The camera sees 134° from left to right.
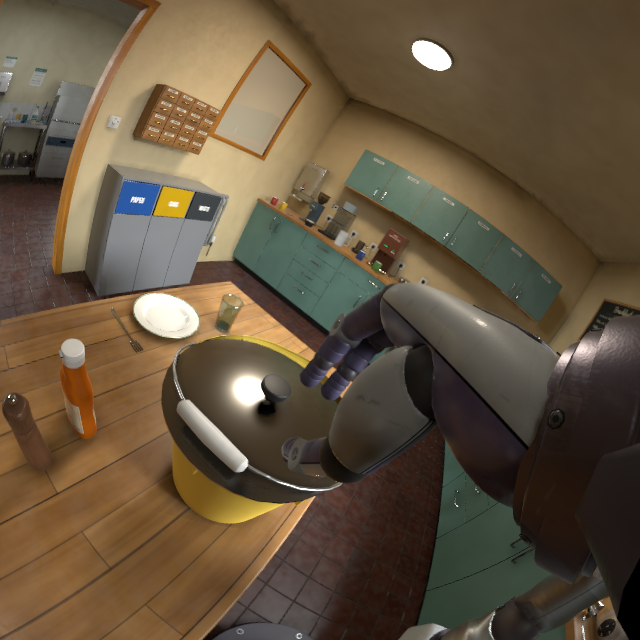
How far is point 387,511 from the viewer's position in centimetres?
140.7

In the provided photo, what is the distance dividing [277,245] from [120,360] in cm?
261.9

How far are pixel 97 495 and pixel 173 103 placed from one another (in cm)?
212.7

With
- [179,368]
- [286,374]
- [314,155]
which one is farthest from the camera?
[314,155]

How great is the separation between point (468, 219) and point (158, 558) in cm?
309.1

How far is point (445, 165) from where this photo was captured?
8.447ft

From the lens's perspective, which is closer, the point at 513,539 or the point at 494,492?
the point at 494,492

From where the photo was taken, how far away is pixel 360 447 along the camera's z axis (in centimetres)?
8.6

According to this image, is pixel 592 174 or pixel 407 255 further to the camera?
pixel 407 255

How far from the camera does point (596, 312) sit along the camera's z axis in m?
1.725

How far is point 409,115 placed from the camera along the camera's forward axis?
246.0 centimetres

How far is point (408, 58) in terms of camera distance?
137.8cm

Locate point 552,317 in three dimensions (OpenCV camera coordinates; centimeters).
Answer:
(270.9, -2.9, 236.9)

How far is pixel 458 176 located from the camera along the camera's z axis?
2.544 metres

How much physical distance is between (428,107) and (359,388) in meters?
3.114

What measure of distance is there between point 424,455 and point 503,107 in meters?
2.951

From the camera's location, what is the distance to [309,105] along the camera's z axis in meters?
2.450

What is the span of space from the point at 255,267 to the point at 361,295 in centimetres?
133.1

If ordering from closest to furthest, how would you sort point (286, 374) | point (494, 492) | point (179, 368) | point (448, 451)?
point (494, 492) → point (179, 368) → point (286, 374) → point (448, 451)

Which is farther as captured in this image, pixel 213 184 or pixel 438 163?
pixel 438 163

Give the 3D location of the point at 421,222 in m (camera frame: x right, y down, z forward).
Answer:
(1.055, -1.013, 2.580)

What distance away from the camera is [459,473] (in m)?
1.614

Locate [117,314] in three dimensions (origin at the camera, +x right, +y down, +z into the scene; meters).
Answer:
(-0.580, -0.016, 0.632)
